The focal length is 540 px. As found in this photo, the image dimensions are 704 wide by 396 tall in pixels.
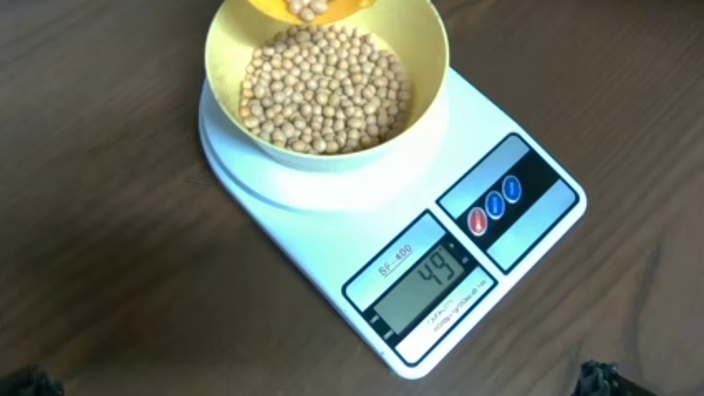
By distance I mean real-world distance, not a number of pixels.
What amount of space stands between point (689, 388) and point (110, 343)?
31.1 centimetres

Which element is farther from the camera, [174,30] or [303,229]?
[174,30]

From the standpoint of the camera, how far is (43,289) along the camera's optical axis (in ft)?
0.957

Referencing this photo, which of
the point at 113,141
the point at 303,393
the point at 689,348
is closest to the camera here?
the point at 303,393

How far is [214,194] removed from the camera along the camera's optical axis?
1.048 feet

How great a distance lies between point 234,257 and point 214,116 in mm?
80

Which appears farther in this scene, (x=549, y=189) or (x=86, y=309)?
(x=549, y=189)

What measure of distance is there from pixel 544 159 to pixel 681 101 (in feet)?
0.390

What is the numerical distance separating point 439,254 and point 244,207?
11.2 centimetres

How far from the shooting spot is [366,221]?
0.966 feet

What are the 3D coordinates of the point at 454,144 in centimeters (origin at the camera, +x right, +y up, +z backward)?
(5.9, 3.0, -31.6)

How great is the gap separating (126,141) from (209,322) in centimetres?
12.8

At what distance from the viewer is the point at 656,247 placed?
321 millimetres

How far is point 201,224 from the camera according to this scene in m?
0.312

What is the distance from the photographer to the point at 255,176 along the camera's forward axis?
0.285 m

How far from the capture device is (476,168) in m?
0.312

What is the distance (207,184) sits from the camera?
0.322 m

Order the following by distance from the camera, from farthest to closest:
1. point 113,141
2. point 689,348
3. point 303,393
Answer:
point 113,141
point 689,348
point 303,393

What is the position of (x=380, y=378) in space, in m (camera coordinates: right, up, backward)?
(0.015, -0.095, -0.283)

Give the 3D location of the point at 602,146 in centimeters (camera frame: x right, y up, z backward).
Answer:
(15.6, 3.2, -34.6)

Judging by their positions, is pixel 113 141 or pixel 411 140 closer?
pixel 411 140

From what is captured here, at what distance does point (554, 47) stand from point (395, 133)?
0.523 feet

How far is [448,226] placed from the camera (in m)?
0.299
